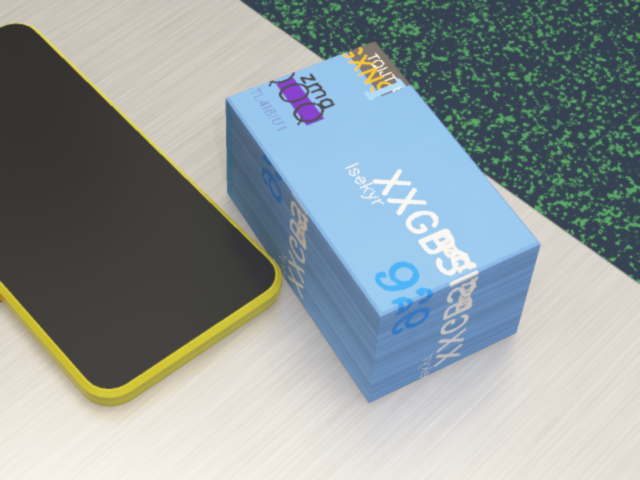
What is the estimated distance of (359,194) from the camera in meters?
0.407

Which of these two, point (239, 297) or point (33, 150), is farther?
point (33, 150)

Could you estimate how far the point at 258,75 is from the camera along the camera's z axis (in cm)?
49.9

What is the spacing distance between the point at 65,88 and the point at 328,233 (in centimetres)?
13.0

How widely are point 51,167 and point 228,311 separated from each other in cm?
8.1

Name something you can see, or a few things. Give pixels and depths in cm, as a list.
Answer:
- box [377,218]: 40.1 cm

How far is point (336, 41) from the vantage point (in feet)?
4.821

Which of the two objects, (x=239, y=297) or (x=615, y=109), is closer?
(x=239, y=297)

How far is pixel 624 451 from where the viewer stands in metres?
0.412

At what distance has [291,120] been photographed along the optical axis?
423 millimetres

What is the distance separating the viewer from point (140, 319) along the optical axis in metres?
0.423

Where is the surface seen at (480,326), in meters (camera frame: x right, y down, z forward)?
(0.048, 0.026, 0.419)

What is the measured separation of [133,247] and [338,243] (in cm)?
7.7

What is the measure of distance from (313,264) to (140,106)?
108mm

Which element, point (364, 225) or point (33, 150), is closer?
point (364, 225)

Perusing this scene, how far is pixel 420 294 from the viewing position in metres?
0.386

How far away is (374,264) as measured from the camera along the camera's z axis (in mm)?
391

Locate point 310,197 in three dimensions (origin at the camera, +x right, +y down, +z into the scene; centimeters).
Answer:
(-0.3, -1.2, 40.5)
